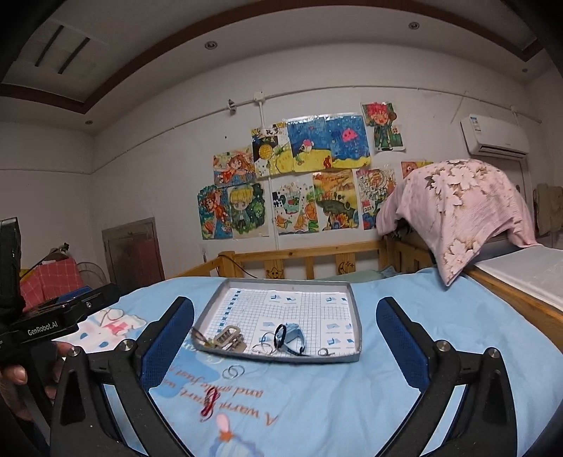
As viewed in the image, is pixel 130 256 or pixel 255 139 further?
pixel 130 256

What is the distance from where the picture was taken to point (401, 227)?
3.128 feet

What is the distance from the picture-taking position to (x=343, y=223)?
1.315 m

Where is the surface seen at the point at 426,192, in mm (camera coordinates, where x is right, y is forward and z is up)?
(483, 607, 152)

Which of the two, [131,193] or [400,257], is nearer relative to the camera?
[400,257]

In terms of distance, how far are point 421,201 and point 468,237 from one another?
230 millimetres

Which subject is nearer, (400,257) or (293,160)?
(400,257)

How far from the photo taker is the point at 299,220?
4.481 feet

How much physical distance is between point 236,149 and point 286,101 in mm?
490

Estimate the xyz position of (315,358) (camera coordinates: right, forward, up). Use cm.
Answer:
(5.8, 35.1, -22.1)

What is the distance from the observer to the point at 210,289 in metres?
0.608

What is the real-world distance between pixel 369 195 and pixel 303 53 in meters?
1.200

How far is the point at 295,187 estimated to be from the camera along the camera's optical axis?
1.346 metres

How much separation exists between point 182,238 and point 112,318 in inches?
47.27

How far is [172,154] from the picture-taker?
149.3 centimetres

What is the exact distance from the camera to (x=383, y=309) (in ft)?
0.317

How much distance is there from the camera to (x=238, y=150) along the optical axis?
4.549 ft
